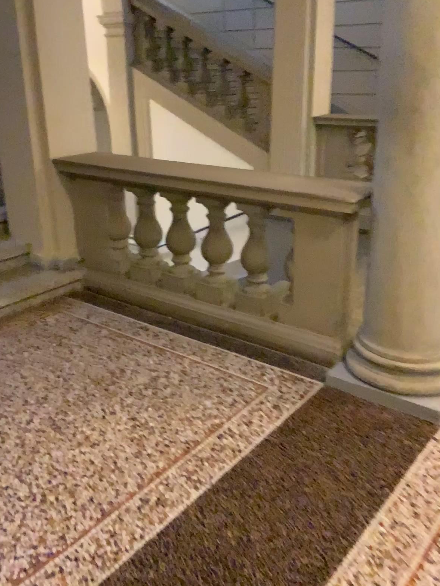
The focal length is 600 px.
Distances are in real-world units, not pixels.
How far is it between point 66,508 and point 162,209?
1.89 metres

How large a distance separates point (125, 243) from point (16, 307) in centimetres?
75

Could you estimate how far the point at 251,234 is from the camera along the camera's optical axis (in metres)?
3.15

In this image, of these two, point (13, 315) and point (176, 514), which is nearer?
point (176, 514)

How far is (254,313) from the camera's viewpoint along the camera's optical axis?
10.6ft

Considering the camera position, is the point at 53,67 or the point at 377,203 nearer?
the point at 377,203

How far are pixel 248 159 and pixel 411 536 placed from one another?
2184mm

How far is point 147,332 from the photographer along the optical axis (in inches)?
131

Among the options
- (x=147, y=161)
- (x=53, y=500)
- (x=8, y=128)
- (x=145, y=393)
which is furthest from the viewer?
(x=8, y=128)

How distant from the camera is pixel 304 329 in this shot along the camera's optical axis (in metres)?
2.97

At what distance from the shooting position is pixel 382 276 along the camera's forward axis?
2.50 meters

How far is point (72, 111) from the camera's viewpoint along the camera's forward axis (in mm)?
3647

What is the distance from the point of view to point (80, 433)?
96.9 inches

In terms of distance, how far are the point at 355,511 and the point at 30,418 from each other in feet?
4.52

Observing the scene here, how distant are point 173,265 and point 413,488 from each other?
1898mm

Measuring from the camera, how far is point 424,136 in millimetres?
2230

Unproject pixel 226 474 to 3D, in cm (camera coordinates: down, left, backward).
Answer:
(67, -2, -221)

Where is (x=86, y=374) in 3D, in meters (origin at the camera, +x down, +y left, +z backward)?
(0.39, 0.65, -2.91)

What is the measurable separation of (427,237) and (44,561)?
178cm

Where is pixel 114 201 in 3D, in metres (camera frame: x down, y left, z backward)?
(-0.57, 0.65, -3.64)

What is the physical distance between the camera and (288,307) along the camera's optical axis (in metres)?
3.06

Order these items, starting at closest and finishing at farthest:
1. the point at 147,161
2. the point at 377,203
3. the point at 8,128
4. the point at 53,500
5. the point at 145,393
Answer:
the point at 53,500 → the point at 377,203 → the point at 145,393 → the point at 147,161 → the point at 8,128

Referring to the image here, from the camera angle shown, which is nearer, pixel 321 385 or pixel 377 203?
pixel 377 203
